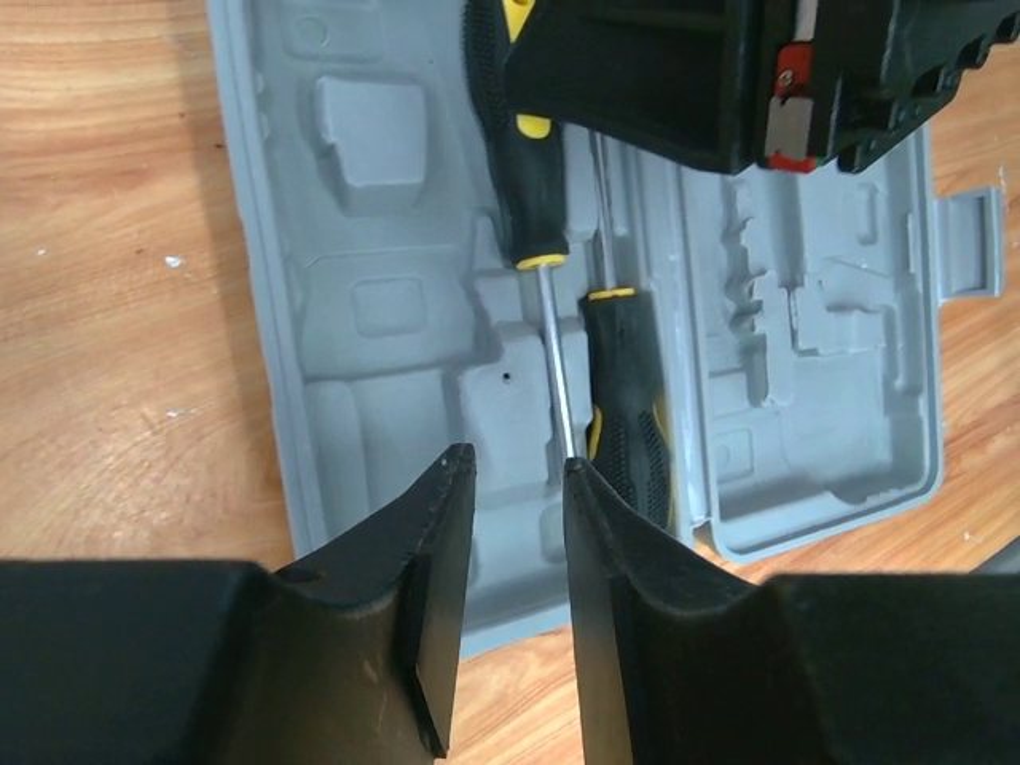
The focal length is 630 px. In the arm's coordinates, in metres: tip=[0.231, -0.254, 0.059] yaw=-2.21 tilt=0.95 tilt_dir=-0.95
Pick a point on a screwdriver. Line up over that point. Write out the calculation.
Screwdriver: pixel (628, 450)
Spot straight below the gripper: (475, 453)
Offset right in the image ~ 0.047 m
Offset up in the image ~ 0.001 m
Image right, in the arm's axes = (cos(yaw), sin(yaw)) = (cos(-2.21), sin(-2.21)) = (-0.597, -0.803)
Image up, in the arm's axes = (-sin(yaw), cos(yaw)) = (0.803, -0.597)
Move = offset right * image right + offset up * image up = 0.047 * (-0.597, -0.803) + 0.001 * (0.803, -0.597) = (-0.027, -0.038) m
Target = tip + move = (0.231, -0.254) + (-0.027, -0.038) = (0.204, -0.292) m
Length of the move = sqrt((-0.027)**2 + (-0.038)**2) = 0.047 m
Lined up before the move (within 0.02 m)? 0.047 >= 0.02, so no
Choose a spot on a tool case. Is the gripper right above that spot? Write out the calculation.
Tool case: pixel (799, 287)
Spot straight below the gripper: (475, 453)
Offset right in the image ~ 0.123 m
Offset up in the image ~ 0.059 m
Image right, in the arm's axes = (cos(yaw), sin(yaw)) = (cos(-2.21), sin(-2.21)) = (-0.597, -0.803)
Image up, in the arm's axes = (-sin(yaw), cos(yaw)) = (0.803, -0.597)
Move = offset right * image right + offset up * image up = 0.123 * (-0.597, -0.803) + 0.059 * (0.803, -0.597) = (-0.026, -0.134) m
Target = tip + move = (0.231, -0.254) + (-0.026, -0.134) = (0.205, -0.388) m
Length of the move = sqrt((-0.026)**2 + (-0.134)**2) = 0.136 m
Lined up (within 0.02 m)? 0.136 >= 0.02, so no
